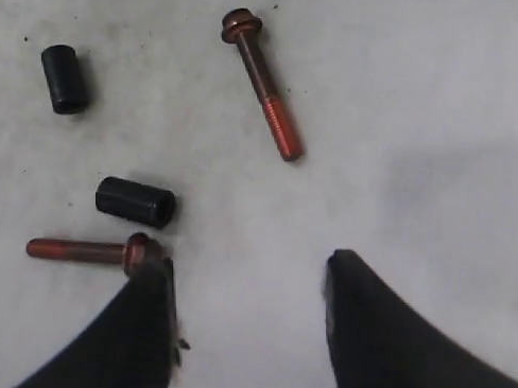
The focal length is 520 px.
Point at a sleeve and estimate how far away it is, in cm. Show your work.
Pixel: (65, 78)
Edge pixels: (57, 44), (74, 113)
Size in pixels = √((74 - 57)² + (113 - 44)²) = 71 px
Actual size ≈ 3.3 cm
Distance from the camera = focal length × actual size / size in pixels = 520 × 3.3 / 71 = 24.2 cm
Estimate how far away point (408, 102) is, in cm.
20.2
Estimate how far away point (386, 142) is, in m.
0.203
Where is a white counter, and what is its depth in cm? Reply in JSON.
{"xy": [453, 32], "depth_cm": 20.1}
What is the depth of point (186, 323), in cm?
21.6
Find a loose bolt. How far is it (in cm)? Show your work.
Pixel: (261, 83)
Edge pixels: (235, 10), (285, 160)
Size in pixels = √((285 - 235)² + (160 - 10)²) = 158 px
Actual size ≈ 7.0 cm
Distance from the camera = focal length × actual size / size in pixels = 520 × 7.0 / 158 = 23.0 cm
